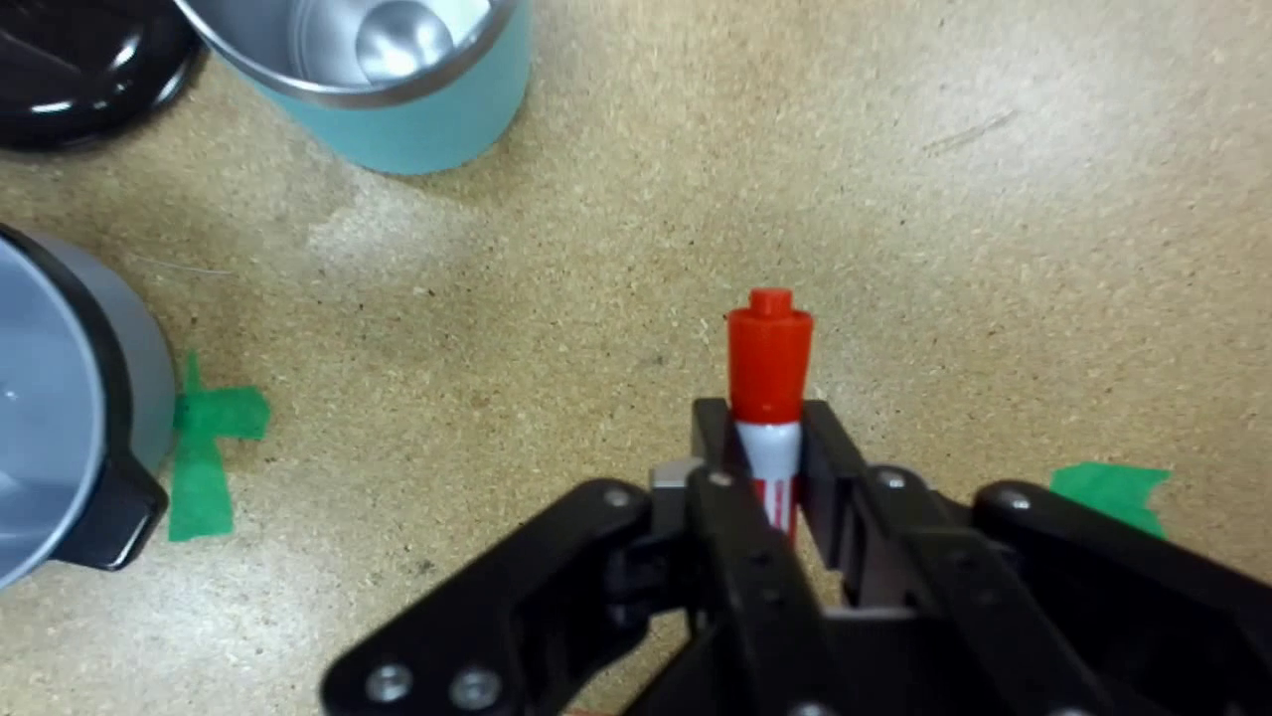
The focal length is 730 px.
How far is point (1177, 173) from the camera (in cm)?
32.4
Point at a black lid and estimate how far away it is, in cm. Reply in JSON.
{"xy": [89, 70], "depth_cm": 24.3}
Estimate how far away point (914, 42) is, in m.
0.30
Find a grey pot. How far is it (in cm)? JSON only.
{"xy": [148, 342], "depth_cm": 24.6}
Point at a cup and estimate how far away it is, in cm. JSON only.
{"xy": [427, 130], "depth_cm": 21.3}
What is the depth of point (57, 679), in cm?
27.6
